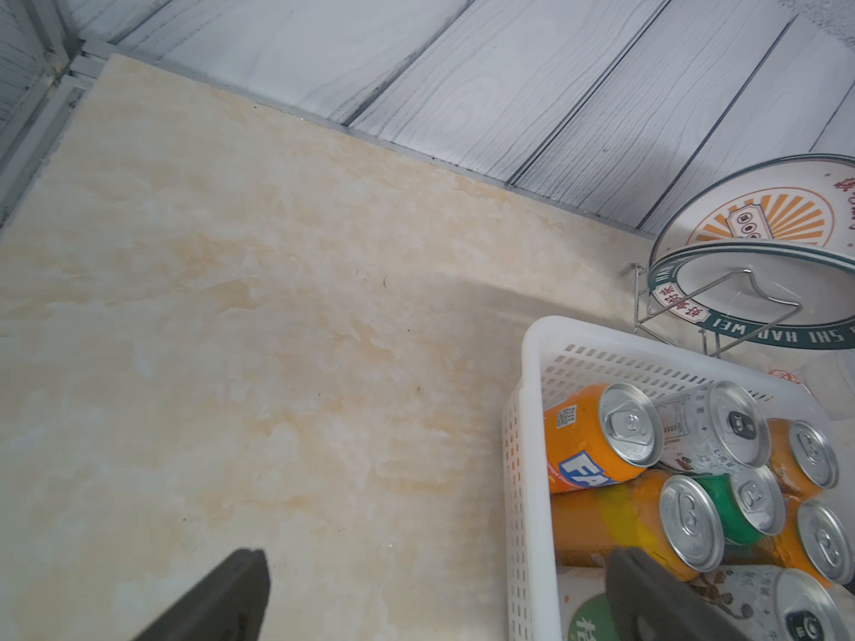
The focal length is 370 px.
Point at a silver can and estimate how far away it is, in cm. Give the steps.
Position in the image: (716, 431)
Endpoints: (663, 433), (766, 423)
Apparent size = sqrt((766 - 663)^2 + (433 - 423)^2) = 103 px
Actual size: about 6.9 cm
Depth = focal length * actual size / apparent size = 370 * 6.9 / 103 = 24.8 cm
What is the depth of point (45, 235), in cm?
27.4
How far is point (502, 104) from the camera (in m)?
0.429
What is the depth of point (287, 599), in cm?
24.1
